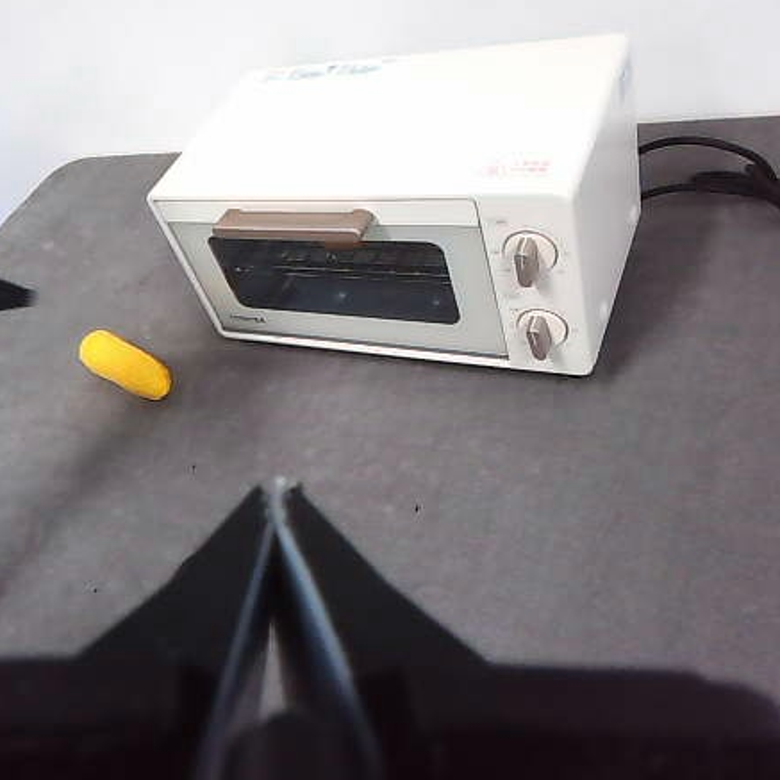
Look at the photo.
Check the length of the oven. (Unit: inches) Approximately 16.2 in
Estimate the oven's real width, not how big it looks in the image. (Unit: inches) Approximately 10.5 in
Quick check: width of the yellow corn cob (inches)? Approximately 1.8 in
